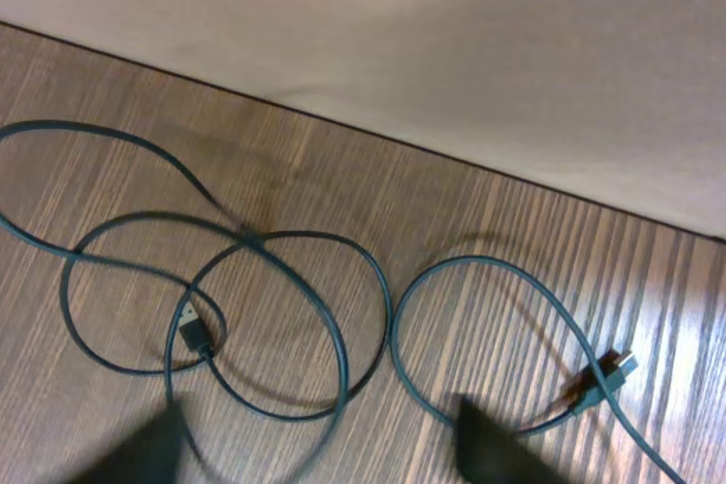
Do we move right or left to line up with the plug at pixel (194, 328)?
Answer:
Going by the photo, left.
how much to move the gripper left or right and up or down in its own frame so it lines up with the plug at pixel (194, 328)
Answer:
You'd move 3.3 inches left and 3.5 inches down.
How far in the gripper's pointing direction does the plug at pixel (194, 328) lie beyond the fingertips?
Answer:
Around 6.3 inches forward.
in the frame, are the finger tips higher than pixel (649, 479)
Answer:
Yes.
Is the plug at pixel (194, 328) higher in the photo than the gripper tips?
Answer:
Yes.
